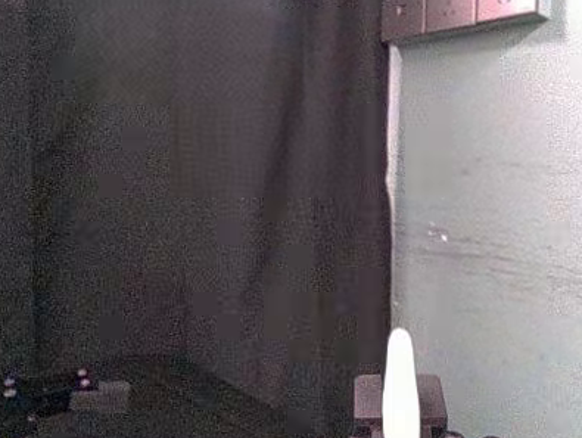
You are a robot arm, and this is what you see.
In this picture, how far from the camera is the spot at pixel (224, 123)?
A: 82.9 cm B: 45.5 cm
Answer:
A
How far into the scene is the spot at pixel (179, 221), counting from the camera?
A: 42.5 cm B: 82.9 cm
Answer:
B
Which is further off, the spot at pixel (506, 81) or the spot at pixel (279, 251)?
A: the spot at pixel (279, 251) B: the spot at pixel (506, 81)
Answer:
A
